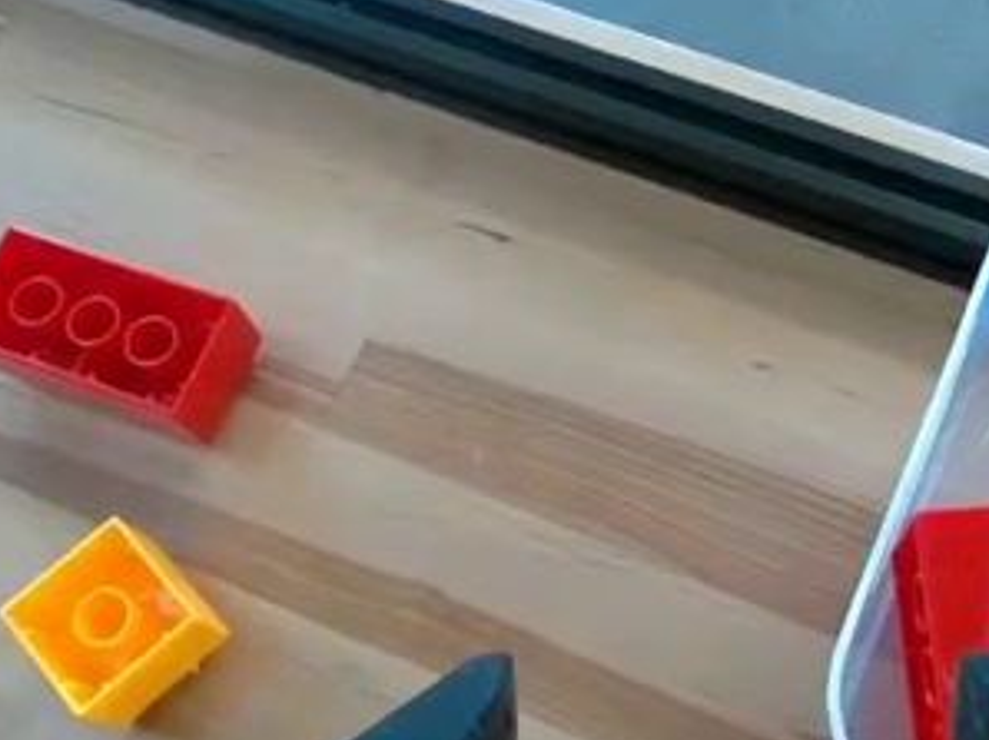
- Of two statements, 'the small orange block @ x=117, y=628 is left of the centre' and 'the small orange block @ x=117, y=628 is right of the centre', which is false, the first or the second?
- the second
- If I flick the small orange block @ x=117, y=628 sideways toward whichever left-or-right border of the image is closest, does it go right or left?
- left
- Trimming the picture strip by strip from its top, does the small orange block @ x=117, y=628 survive longer than the red block @ x=127, y=340?
- yes
